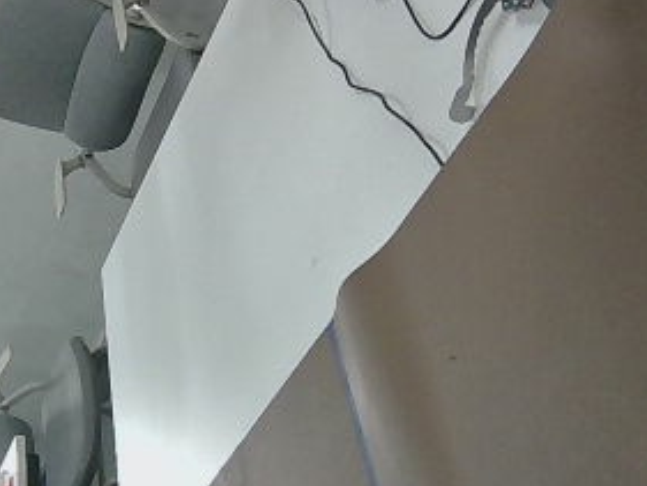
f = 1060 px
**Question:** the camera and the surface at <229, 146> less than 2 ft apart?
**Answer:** no

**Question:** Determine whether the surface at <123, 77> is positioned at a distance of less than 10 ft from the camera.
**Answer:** yes

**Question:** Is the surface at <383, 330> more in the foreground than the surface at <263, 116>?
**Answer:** yes

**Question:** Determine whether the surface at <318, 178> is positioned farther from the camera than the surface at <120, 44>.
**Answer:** no

